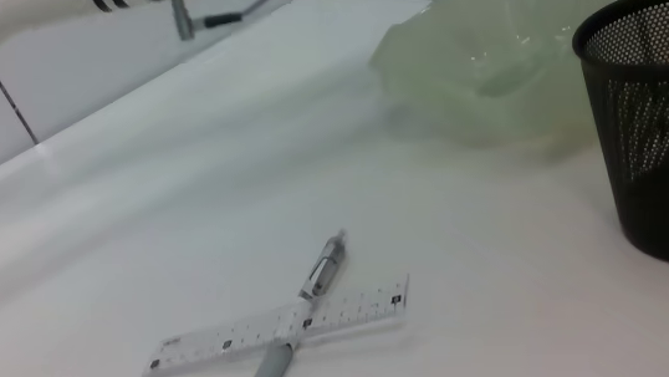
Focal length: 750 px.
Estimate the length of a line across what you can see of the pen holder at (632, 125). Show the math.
True size ≈ 10.7 cm
Opposite edges: (620, 0), (620, 222)
Apparent size = 222 - 0 = 222 px
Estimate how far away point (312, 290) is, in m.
0.420
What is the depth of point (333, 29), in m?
0.830
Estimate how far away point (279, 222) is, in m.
0.517
